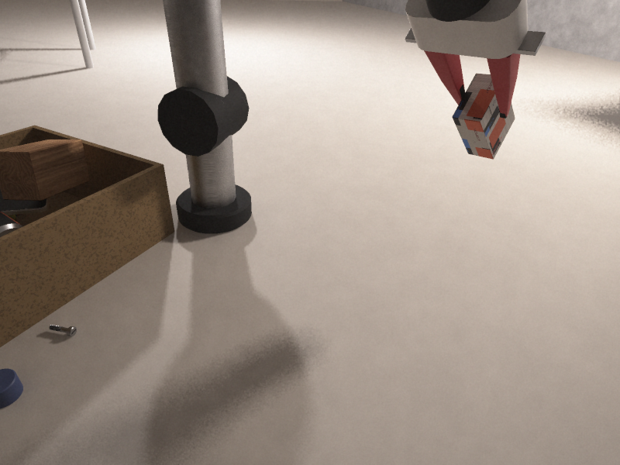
What is the depth value of pixel (337, 316), in mm? No need to be exact. Number only.

527

Pick the nearer of pixel (43, 184) and the box at (481, 118).

box at (481, 118)

Now find how far pixel (90, 150) is from the box at (481, 118). (Unit: mm) No need to be exact. Number only.

585

Depth of pixel (159, 265) from the viewer, in mm? No need to be exact. Number only.

597

Which one is deeper in the image, pixel (392, 207) or the block at (42, 169)?

pixel (392, 207)

